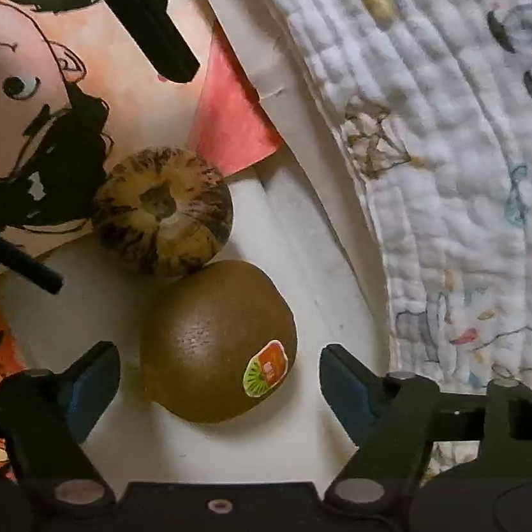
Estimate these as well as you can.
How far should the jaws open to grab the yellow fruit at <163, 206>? 48 mm
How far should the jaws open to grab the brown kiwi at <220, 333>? 61 mm
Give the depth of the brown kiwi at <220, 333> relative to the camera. 161 mm
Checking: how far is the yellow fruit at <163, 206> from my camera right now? 164 mm
